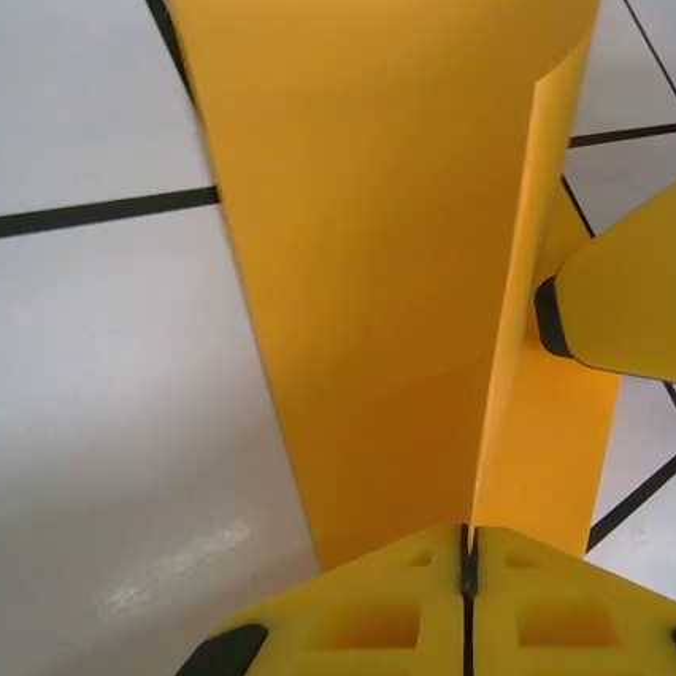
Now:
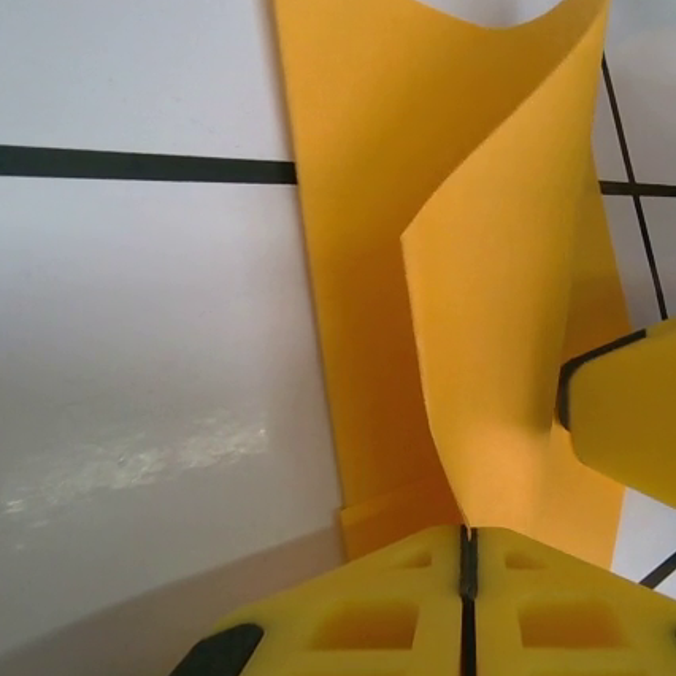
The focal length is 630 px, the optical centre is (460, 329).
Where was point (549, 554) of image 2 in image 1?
on the gripper
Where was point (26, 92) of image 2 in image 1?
out of view
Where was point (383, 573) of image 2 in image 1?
on the gripper
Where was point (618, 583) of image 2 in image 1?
on the gripper
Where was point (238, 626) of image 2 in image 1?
on the gripper
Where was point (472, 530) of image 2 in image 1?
on the gripper
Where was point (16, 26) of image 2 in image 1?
out of view
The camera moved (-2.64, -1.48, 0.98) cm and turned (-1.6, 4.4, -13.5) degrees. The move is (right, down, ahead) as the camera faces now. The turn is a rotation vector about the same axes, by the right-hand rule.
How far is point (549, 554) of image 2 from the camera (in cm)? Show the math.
Same point in image 1: it moves with the camera, so can't triangulate
Depth ≈ 8.1 cm
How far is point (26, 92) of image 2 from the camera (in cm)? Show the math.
Same point in image 1: out of view, so can't triangulate
Depth ≈ 7.9 cm
